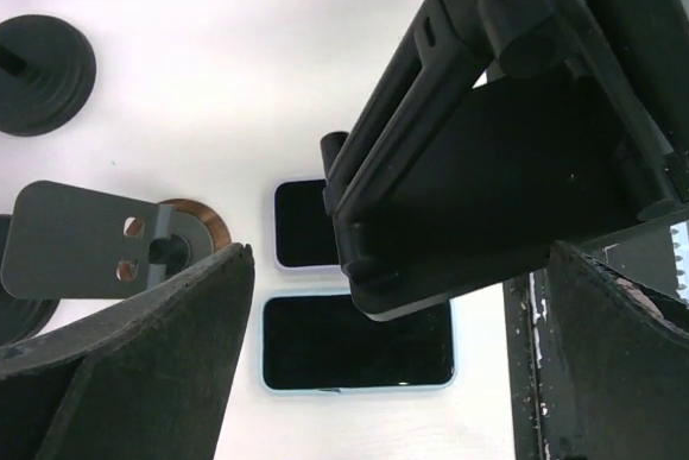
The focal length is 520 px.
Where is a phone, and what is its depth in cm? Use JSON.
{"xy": [336, 353], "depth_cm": 38.7}
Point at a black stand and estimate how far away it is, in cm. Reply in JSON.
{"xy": [32, 63], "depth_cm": 44.3}
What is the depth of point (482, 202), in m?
0.150
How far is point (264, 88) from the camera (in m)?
0.446
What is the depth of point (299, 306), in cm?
39.5
